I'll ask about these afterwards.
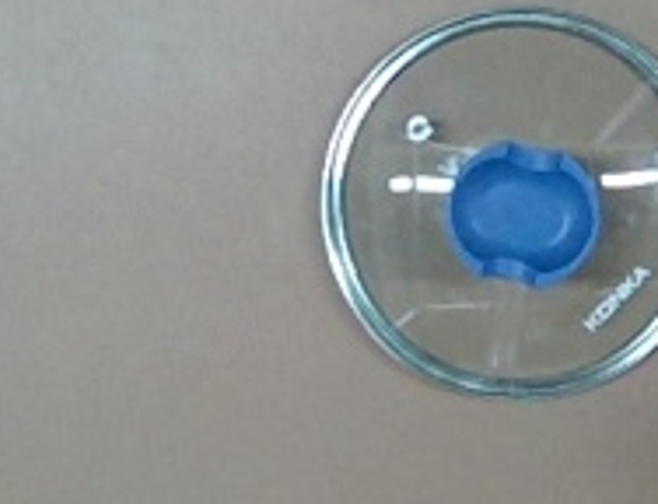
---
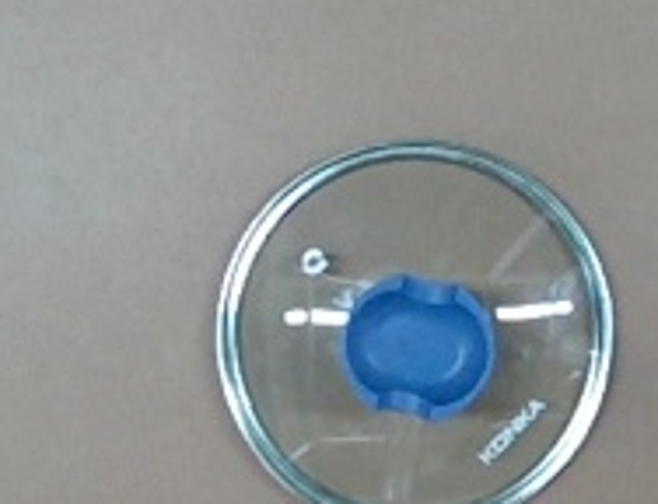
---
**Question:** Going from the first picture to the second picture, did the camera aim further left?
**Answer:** no

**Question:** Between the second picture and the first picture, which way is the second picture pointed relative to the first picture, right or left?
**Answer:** right

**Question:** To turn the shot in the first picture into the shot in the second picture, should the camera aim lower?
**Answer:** no

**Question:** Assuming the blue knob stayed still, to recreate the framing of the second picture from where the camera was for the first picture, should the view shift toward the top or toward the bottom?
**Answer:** toward the top

